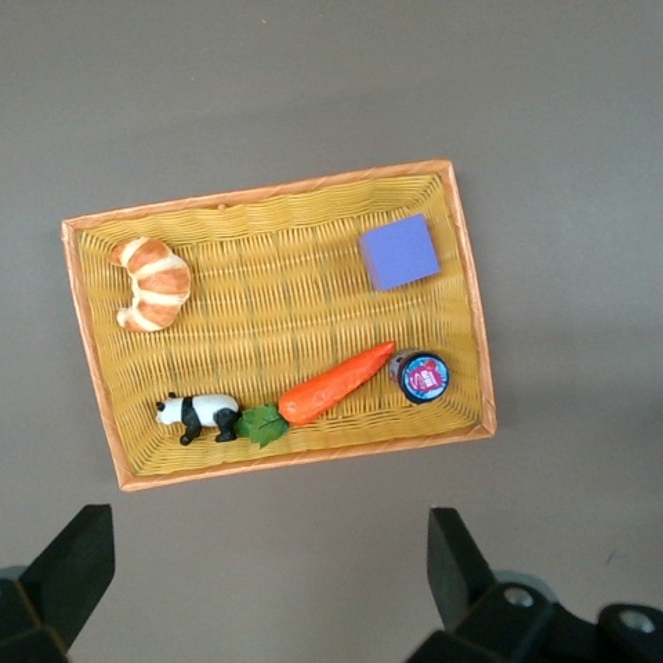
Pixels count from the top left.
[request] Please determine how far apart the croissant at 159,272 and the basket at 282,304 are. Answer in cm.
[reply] 13.5 centimeters
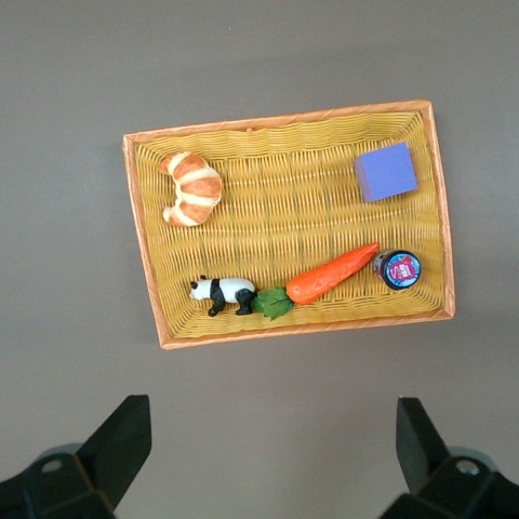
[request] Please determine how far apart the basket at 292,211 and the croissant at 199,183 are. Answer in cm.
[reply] 13.3 centimeters
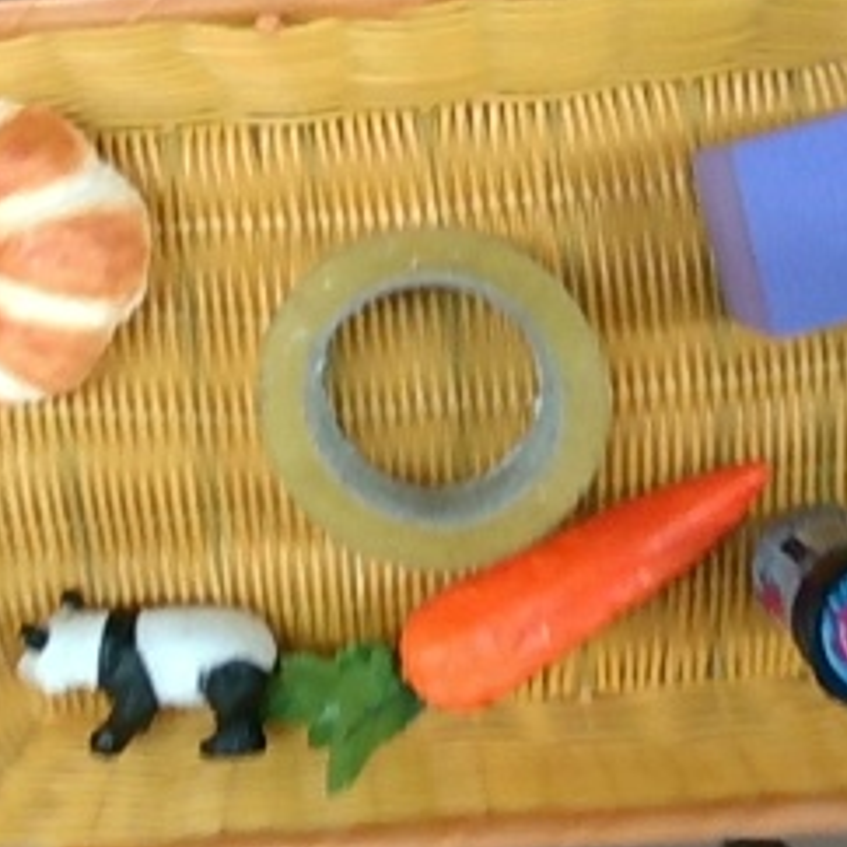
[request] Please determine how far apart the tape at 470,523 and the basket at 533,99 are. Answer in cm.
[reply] 14.6 centimeters
